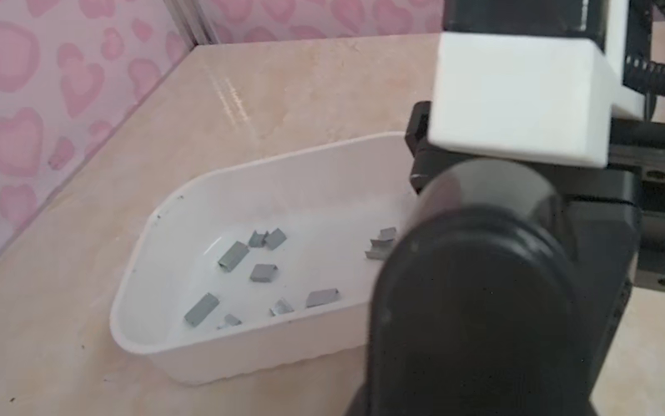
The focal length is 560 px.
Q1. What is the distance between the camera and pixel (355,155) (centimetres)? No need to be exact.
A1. About 51 centimetres.

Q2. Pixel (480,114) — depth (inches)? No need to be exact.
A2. About 4 inches.

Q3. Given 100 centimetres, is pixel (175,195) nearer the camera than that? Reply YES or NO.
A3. YES.

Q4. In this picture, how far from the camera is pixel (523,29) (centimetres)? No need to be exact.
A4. About 9 centimetres.

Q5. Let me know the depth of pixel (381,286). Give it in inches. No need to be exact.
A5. About 3 inches.

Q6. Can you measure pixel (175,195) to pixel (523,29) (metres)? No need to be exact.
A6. About 0.47 metres.

